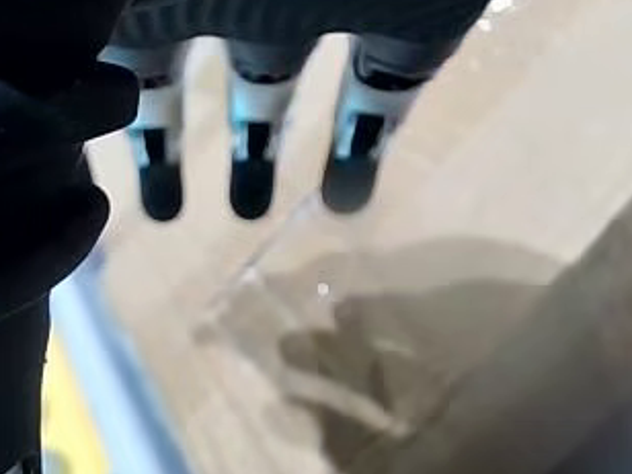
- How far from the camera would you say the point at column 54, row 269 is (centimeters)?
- It's about 5.6 cm away.
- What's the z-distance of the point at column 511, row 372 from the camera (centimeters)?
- It's roughly 21.1 cm from the lens.
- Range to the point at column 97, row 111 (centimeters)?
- It's about 5.8 cm away.
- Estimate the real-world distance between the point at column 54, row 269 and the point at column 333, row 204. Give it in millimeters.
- Somewhere around 118 mm.
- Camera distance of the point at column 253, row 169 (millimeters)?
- Around 169 mm.
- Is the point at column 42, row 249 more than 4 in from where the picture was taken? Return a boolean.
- False
